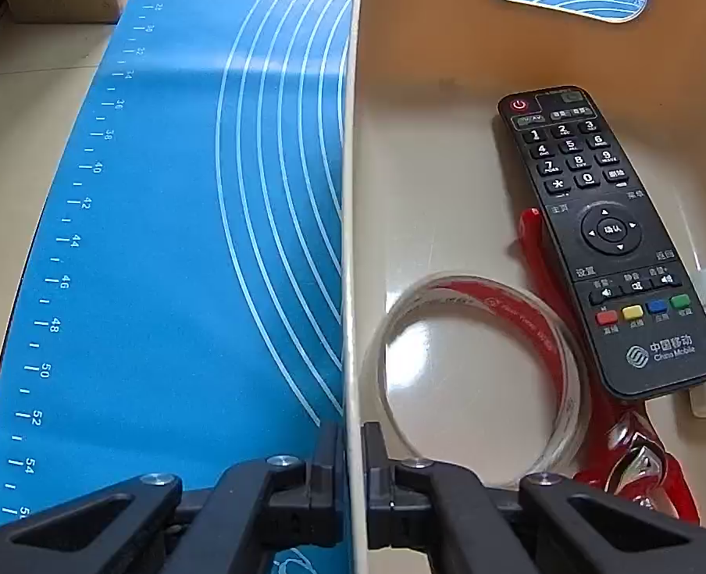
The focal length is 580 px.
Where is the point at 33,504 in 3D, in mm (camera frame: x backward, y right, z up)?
(-190, -123, -83)

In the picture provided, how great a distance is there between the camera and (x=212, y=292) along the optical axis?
233 millimetres

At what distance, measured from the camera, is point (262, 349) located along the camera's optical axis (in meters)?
0.225

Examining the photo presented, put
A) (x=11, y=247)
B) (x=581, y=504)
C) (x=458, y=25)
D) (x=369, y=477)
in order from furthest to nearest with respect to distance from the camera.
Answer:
(x=11, y=247) → (x=458, y=25) → (x=369, y=477) → (x=581, y=504)

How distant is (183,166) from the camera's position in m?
0.257

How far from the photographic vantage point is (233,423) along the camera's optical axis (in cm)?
21.2

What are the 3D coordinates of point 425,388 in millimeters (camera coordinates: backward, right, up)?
(-222, 28, -39)

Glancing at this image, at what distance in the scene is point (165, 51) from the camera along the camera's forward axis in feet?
0.943

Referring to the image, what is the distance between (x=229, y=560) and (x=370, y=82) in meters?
0.242

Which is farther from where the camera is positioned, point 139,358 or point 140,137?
point 140,137

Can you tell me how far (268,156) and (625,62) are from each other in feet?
0.617

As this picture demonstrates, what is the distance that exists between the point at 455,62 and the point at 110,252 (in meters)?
0.184

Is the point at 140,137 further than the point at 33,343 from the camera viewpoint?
Yes

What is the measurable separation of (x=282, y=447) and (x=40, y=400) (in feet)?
0.328

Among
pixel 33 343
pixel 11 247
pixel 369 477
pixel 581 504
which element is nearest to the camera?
pixel 581 504

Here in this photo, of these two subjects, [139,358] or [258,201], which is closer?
[139,358]

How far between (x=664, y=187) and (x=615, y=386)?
0.150 m

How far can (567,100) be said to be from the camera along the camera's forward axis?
266 millimetres

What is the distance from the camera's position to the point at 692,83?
0.840ft

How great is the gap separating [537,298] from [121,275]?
0.572 ft

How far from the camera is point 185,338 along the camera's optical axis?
0.734 feet

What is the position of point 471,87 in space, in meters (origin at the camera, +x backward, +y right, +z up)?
(-0.280, 0.060, 0.101)

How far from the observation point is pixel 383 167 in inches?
10.33
